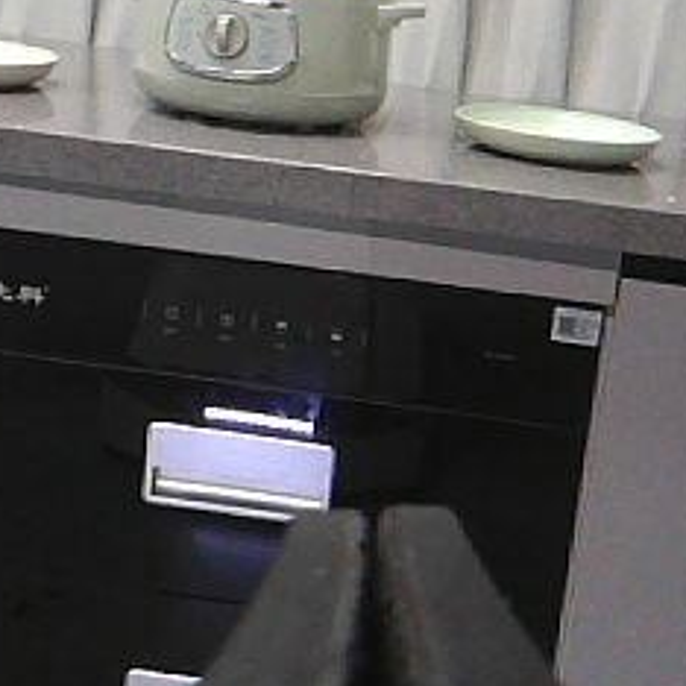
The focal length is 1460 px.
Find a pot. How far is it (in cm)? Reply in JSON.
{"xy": [233, 48], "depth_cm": 127.2}
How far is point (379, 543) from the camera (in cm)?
11.0
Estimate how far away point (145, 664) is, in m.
1.324
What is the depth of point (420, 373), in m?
1.238
